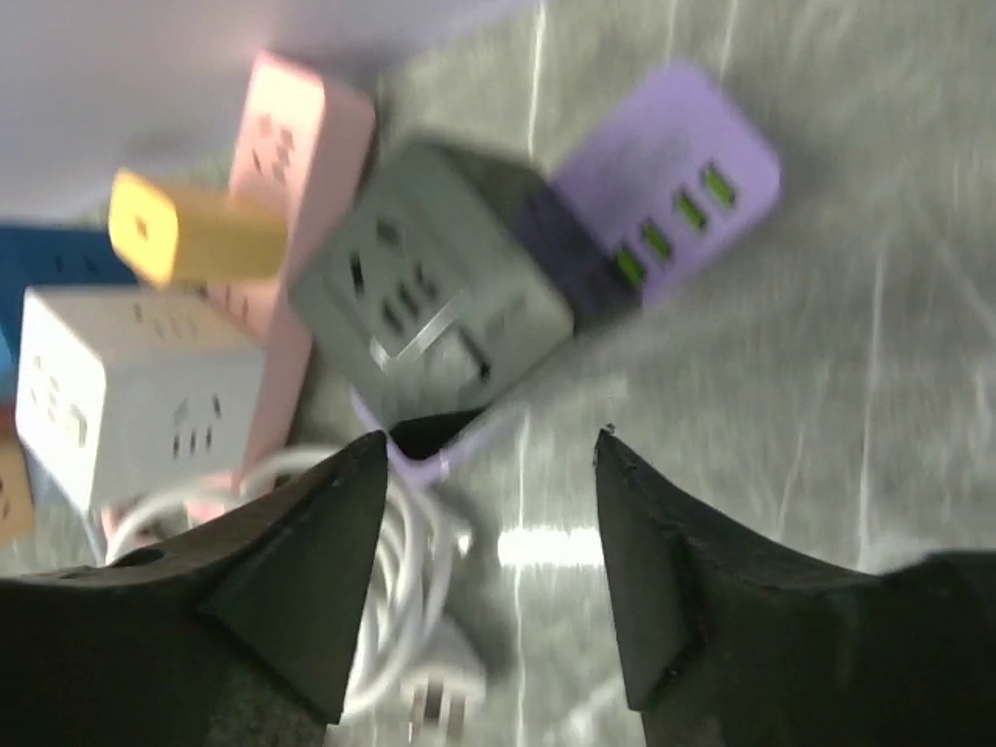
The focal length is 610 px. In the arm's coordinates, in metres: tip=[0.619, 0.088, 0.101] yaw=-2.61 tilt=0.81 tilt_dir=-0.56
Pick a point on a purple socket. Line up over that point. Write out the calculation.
Purple socket: at (669, 171)
Spot straight below the gripper: (595, 387)
Gap right in the picture: about 0.031 m
Gap up in the picture: about 0.069 m
Picture right, in the arm's axes = (cos(yaw), sin(yaw)) = (cos(-2.61), sin(-2.61)) = (-0.862, -0.507)
Picture up, in the arm's axes = (-sin(yaw), cos(yaw)) = (0.507, -0.862)
Move = gap right * picture right + gap up * picture up = 0.031 * (-0.862, -0.507) + 0.069 * (0.507, -0.862) = (0.008, -0.075) m
Goal = tip + move = (0.619, 0.088) + (0.008, -0.075) = (0.627, 0.013) m
Distance to move = sqrt(0.008^2 + (-0.075)^2) = 0.075 m
Lined up before the move (within 0.02 m)? 0.075 >= 0.02, so no
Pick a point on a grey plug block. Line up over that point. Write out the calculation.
Grey plug block: at (427, 274)
Spot straight below the gripper: (595, 387)
Gap right in the picture: about -0.008 m
Gap up in the picture: about 0.041 m
Picture right, in the arm's axes = (cos(yaw), sin(yaw)) = (cos(-2.61), sin(-2.61)) = (-0.862, -0.507)
Picture up, in the arm's axes = (-sin(yaw), cos(yaw)) = (0.507, -0.862)
Move = gap right * picture right + gap up * picture up = -0.008 * (-0.862, -0.507) + 0.041 * (0.507, -0.862) = (0.028, -0.031) m
Goal = tip + move = (0.619, 0.088) + (0.028, -0.031) = (0.647, 0.057) m
Distance to move = sqrt(0.028^2 + (-0.031)^2) = 0.042 m
Lined up before the move (within 0.02 m)? 0.042 >= 0.02, so no
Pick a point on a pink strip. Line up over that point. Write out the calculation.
Pink strip: at (290, 125)
Spot straight below the gripper: (595, 387)
Gap right in the picture: about -0.105 m
Gap up in the picture: about 0.093 m
Picture right, in the arm's axes = (cos(yaw), sin(yaw)) = (cos(-2.61), sin(-2.61)) = (-0.862, -0.507)
Picture up, in the arm's axes = (-sin(yaw), cos(yaw)) = (0.507, -0.862)
Move = gap right * picture right + gap up * picture up = -0.105 * (-0.862, -0.507) + 0.093 * (0.507, -0.862) = (0.138, -0.027) m
Goal = tip + move = (0.619, 0.088) + (0.138, -0.027) = (0.757, 0.061) m
Distance to move = sqrt(0.138^2 + (-0.027)^2) = 0.141 m
Lined up before the move (within 0.02 m)? 0.141 >= 0.02, so no
